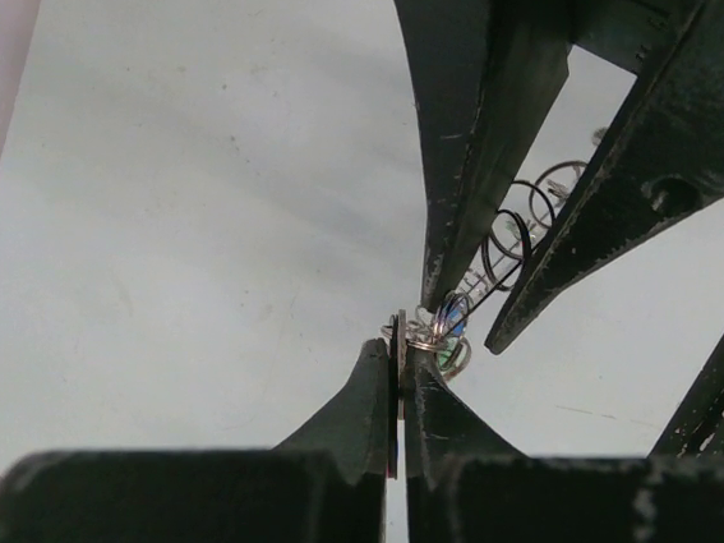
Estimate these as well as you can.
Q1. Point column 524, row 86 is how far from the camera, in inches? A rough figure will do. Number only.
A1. 4

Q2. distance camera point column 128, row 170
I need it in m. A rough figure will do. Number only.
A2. 0.56

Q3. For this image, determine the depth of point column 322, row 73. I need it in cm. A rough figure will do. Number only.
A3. 47

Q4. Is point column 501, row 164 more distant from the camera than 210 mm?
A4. No

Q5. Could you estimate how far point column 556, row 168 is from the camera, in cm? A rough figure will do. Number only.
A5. 39

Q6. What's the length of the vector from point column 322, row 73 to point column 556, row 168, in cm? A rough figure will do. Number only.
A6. 21

